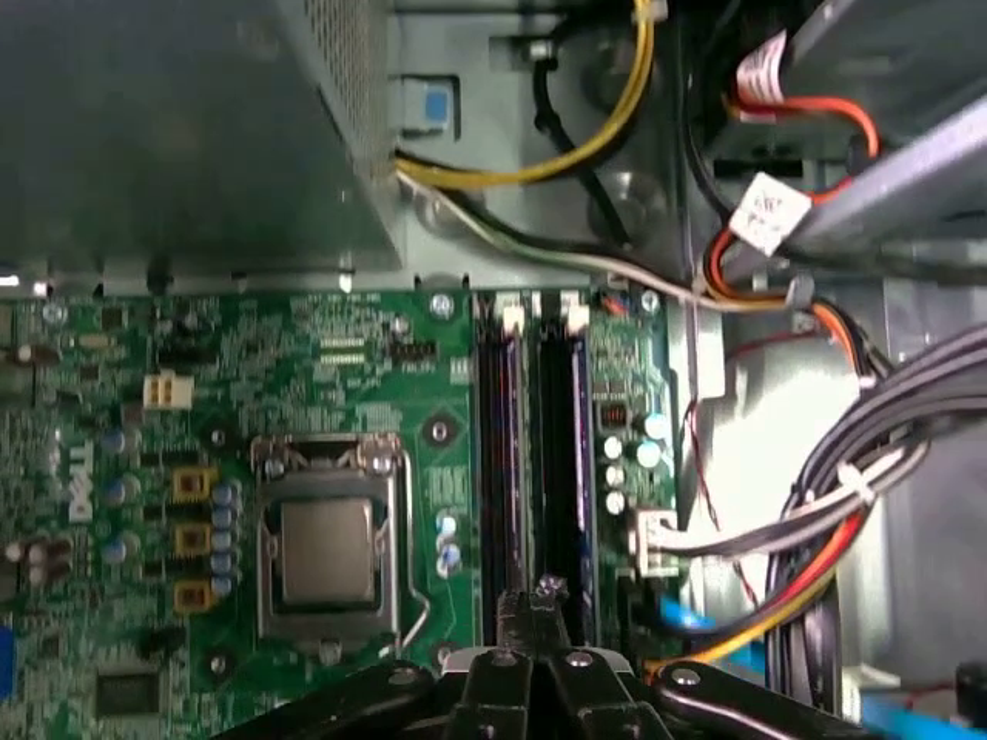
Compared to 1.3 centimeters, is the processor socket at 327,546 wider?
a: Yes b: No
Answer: a: Yes
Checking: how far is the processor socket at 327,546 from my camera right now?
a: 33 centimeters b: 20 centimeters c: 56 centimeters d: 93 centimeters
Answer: b: 20 centimeters
